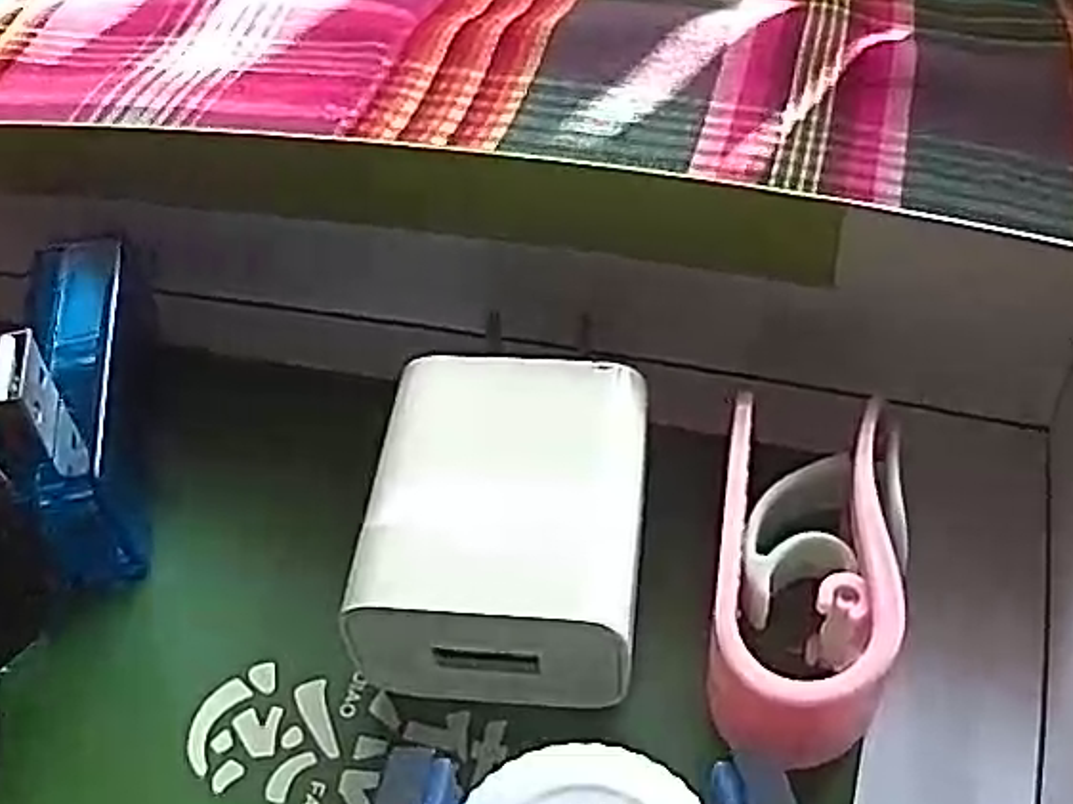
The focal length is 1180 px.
### Pulling the blue USB gadget to centre it in the picture: is the trailing edge its left or right side?
Left.

### To crop this photo so the blue USB gadget stays in but the white charger is cut off, which side should I trim from, left or right?
Right.

